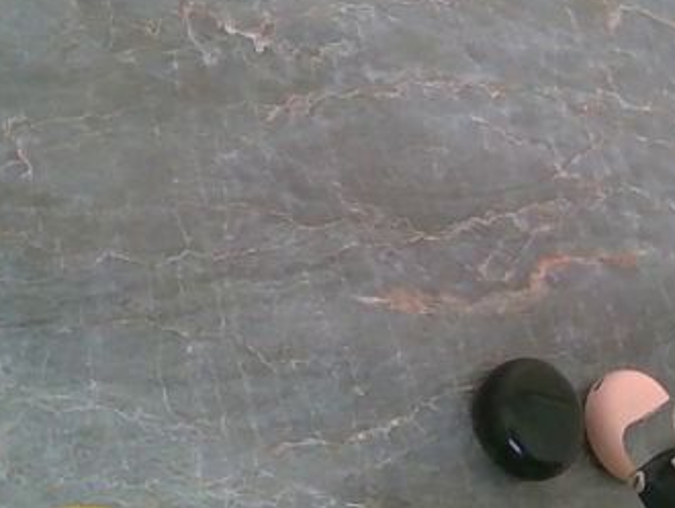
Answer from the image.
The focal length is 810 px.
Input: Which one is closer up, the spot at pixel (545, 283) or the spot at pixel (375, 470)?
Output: In the depth comparison of the spot at pixel (545, 283) and the spot at pixel (375, 470), the closer one is the spot at pixel (375, 470).
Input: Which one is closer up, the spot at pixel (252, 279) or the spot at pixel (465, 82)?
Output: In the depth comparison of the spot at pixel (252, 279) and the spot at pixel (465, 82), the closer one is the spot at pixel (252, 279).
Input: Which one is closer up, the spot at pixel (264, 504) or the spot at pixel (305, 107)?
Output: In the depth comparison of the spot at pixel (264, 504) and the spot at pixel (305, 107), the closer one is the spot at pixel (264, 504).
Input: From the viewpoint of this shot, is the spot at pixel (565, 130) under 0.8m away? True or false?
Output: True.
